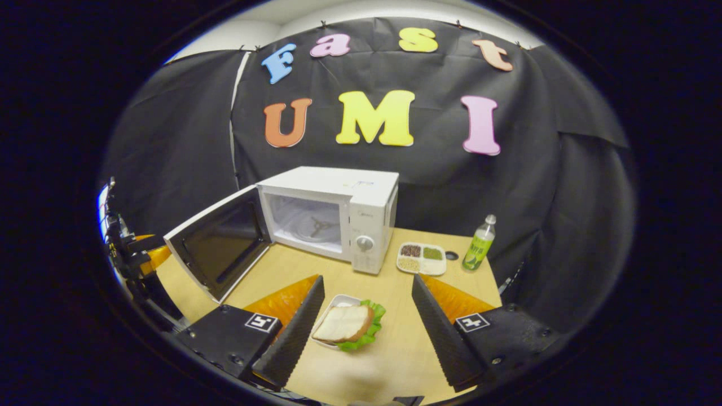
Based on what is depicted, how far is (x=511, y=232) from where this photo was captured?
67.0 cm

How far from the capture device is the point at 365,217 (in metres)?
0.41

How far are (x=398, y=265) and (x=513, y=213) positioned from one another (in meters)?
0.65

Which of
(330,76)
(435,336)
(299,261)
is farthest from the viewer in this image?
(330,76)

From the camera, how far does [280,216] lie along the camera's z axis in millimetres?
571

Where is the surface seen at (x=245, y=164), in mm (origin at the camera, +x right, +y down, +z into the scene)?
(-784, -321, 991)

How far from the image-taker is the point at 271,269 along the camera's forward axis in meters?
0.48

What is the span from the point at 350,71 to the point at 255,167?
0.84 metres

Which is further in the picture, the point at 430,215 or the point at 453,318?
the point at 430,215

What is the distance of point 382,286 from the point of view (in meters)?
0.44

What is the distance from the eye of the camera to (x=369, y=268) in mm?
477

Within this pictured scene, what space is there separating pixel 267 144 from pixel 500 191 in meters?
1.26

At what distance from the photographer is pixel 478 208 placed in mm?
709

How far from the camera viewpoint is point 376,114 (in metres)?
0.72

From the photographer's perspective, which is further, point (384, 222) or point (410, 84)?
point (410, 84)

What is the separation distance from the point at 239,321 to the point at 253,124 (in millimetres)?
1215

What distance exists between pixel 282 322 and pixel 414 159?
0.78 meters

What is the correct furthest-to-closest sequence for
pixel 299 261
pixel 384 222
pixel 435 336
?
pixel 299 261, pixel 384 222, pixel 435 336

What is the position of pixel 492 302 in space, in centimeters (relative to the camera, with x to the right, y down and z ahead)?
(35.3, 29.4, 32.9)

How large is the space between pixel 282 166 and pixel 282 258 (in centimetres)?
61.0

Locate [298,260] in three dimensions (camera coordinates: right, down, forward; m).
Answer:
(-0.207, 0.194, 0.537)

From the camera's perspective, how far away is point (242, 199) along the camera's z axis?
42.8 cm

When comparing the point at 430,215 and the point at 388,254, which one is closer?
the point at 388,254
